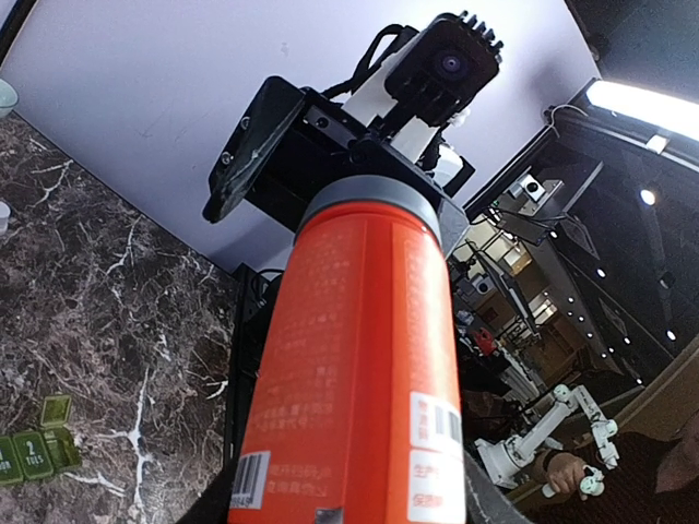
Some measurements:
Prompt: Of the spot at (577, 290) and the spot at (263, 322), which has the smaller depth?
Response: spot at (263, 322)

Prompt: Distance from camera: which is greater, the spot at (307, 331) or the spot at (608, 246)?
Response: spot at (608, 246)

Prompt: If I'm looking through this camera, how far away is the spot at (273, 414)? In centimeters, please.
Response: 6.9

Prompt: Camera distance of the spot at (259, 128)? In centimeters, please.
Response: 14.0

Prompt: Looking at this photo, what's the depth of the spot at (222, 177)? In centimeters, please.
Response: 12.3

